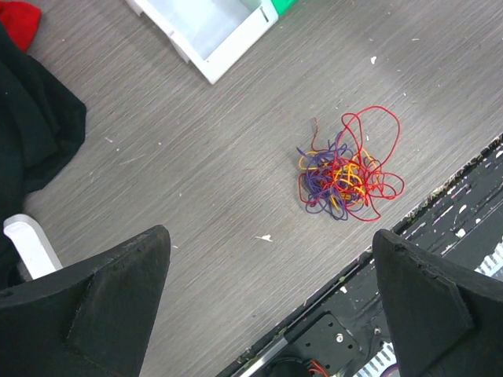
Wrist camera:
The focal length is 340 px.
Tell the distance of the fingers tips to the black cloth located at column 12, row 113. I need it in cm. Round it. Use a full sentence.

The black cloth located at column 12, row 113 is located 37 cm from the end effector's fingertips.

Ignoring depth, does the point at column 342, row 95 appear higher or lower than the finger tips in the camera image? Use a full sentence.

In the camera image, the point at column 342, row 95 appears higher than the finger tips.

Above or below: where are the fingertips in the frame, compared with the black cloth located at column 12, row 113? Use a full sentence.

The fingertips appear below the black cloth located at column 12, row 113 in the frame.

